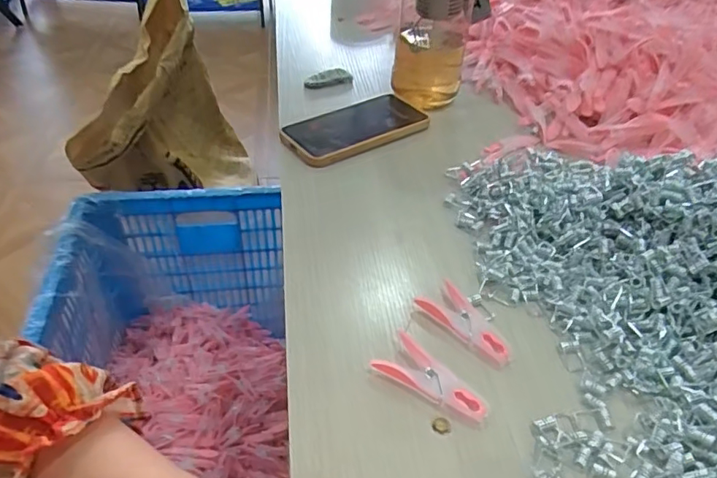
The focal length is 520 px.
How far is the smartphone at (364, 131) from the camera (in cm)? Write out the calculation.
Opposite edges: (290, 150), (418, 110)
True size parallel to the image plane ≈ 14.7 cm
Apparent size = √((418 - 290)² + (150 - 110)²) = 134 px
Distance from the camera = focal length · true size / apparent size = 520 · 14.7 / 134 = 57.0 cm
